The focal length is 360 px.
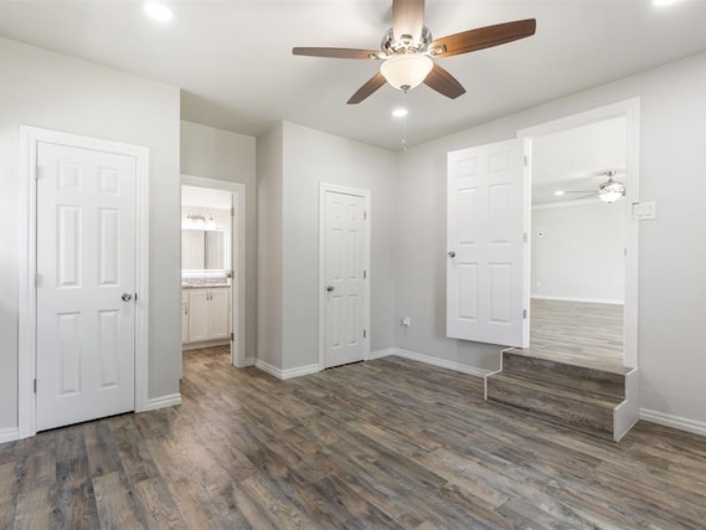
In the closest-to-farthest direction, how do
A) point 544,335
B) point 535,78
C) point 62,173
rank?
point 62,173 < point 535,78 < point 544,335

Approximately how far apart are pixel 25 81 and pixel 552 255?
11119mm

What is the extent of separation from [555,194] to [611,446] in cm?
727

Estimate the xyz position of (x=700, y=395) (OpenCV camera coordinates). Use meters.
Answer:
(2.58, 0.97, 2.79)

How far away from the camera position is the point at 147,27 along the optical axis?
7.69ft

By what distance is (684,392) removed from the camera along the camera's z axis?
286cm

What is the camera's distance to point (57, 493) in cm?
189

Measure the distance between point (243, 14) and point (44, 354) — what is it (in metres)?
2.75

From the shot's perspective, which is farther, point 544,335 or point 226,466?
point 544,335

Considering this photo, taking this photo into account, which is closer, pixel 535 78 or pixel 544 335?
pixel 535 78

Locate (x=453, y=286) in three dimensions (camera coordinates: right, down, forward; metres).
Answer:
(1.14, 0.24, 4.16)

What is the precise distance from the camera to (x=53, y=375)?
102 inches

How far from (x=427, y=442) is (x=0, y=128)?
3.70 m

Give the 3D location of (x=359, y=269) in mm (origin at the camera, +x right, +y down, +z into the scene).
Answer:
(71, 67, 4675)

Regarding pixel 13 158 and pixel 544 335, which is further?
pixel 544 335

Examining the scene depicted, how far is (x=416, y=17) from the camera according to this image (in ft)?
6.18

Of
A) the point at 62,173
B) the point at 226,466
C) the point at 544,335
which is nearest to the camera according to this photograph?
the point at 226,466

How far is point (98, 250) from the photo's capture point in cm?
277

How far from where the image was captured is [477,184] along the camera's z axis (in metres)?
3.97

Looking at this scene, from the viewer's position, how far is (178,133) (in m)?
3.18

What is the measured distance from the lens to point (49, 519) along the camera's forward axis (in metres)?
1.70

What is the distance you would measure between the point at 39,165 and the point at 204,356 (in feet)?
9.93

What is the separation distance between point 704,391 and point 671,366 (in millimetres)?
229
